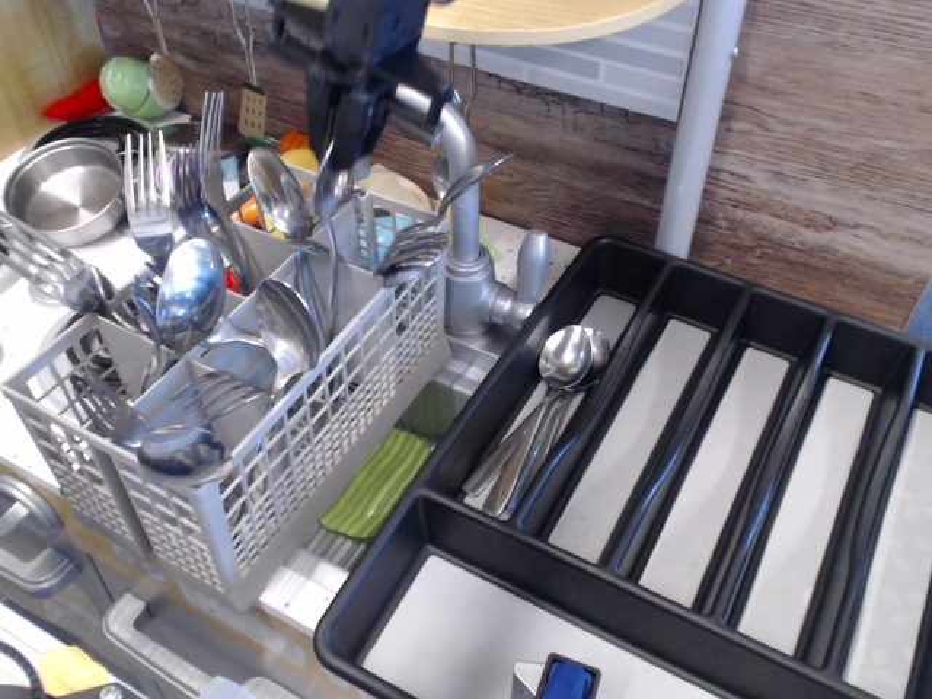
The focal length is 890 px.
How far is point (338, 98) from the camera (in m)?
0.44
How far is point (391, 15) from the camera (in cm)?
39.6
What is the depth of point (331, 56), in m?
0.42
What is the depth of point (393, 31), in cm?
40.7
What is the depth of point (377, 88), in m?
0.42
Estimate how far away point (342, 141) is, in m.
0.44
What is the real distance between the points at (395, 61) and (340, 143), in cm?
5.1
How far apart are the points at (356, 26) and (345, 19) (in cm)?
0.6
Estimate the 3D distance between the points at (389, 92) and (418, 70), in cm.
2.0
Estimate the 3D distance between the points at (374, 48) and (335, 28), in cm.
2.1
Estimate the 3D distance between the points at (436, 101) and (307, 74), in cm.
6.7
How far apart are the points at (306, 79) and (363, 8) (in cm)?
5.2
